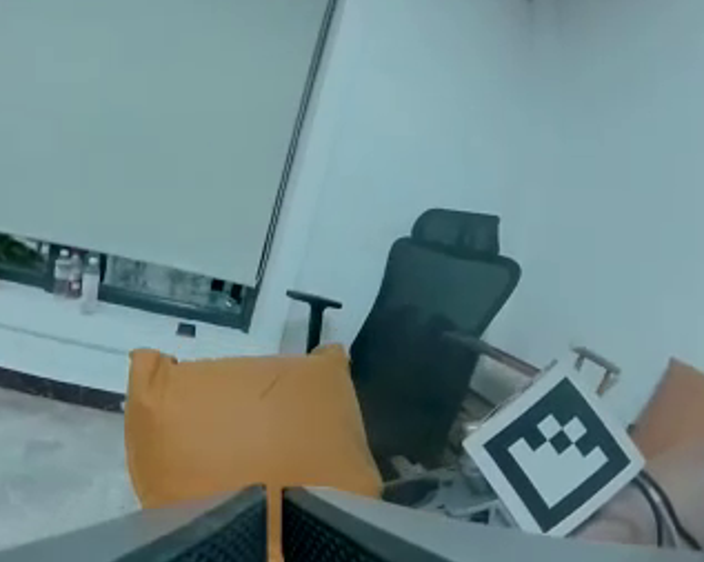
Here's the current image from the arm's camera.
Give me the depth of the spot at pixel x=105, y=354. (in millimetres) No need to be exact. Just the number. 988
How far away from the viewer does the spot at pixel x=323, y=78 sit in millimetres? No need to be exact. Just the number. 1234
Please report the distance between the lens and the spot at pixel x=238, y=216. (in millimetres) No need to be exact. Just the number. 1307
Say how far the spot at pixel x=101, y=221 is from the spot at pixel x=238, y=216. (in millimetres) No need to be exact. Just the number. 559
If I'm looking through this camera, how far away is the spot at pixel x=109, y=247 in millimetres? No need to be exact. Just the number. 1110
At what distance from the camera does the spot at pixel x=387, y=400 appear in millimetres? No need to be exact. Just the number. 1159
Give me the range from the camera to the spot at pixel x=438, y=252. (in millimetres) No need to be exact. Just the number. 1302
